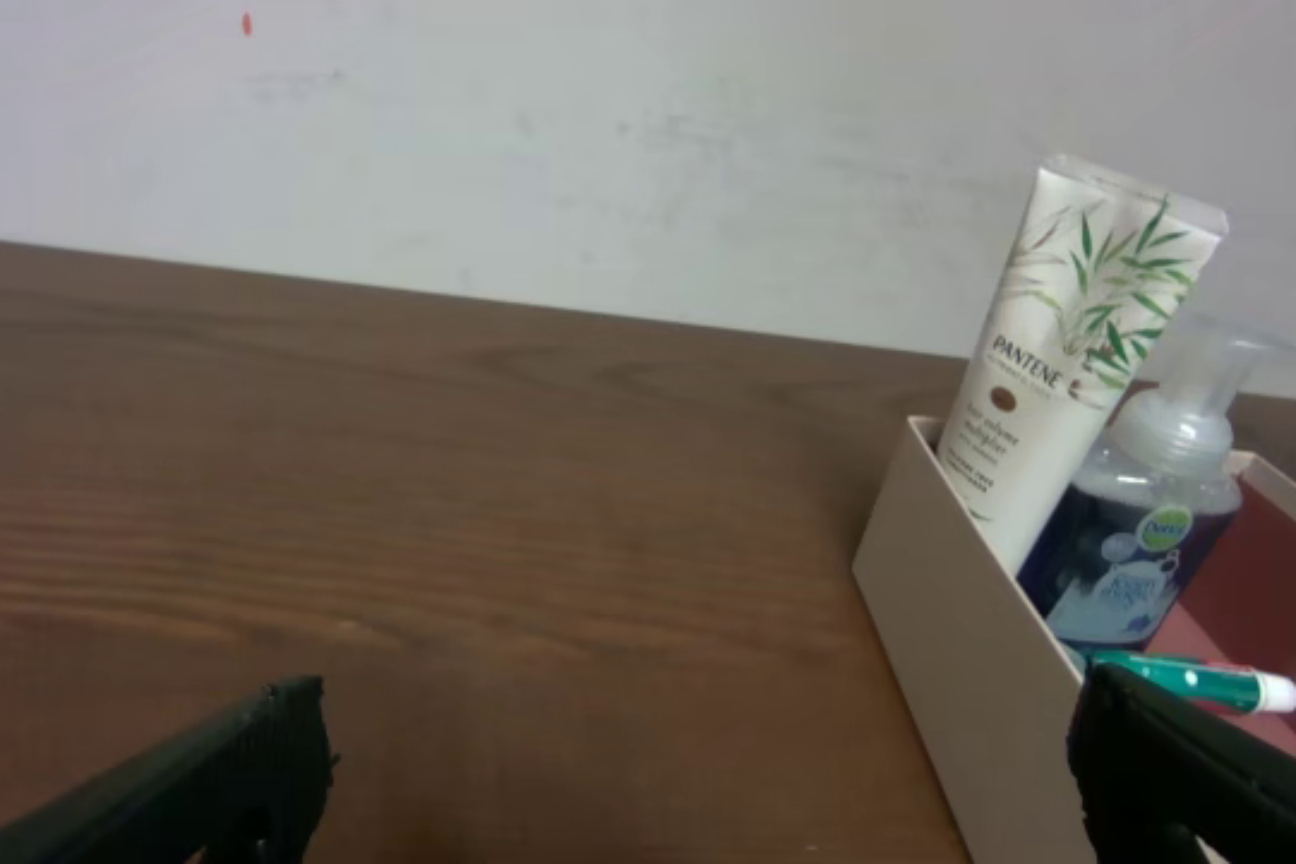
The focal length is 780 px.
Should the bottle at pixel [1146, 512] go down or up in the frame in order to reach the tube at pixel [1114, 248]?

Up.

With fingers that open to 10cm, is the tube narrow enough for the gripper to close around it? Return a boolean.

True

